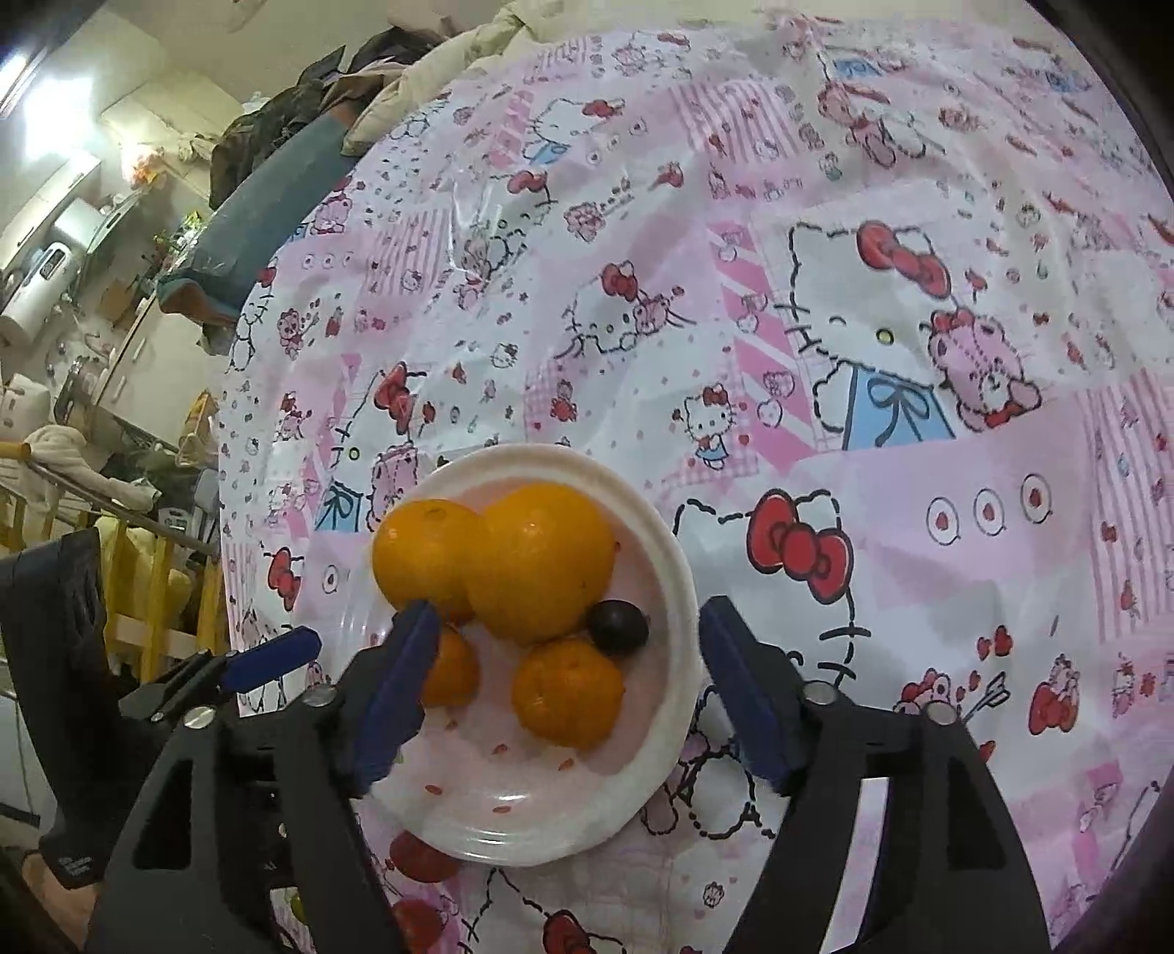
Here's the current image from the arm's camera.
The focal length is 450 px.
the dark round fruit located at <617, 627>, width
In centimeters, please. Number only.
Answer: 2.2
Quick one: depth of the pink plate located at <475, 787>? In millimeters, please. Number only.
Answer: 178
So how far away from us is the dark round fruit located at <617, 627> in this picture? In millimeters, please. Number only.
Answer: 166
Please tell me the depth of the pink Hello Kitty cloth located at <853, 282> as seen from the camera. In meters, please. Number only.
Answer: 0.170
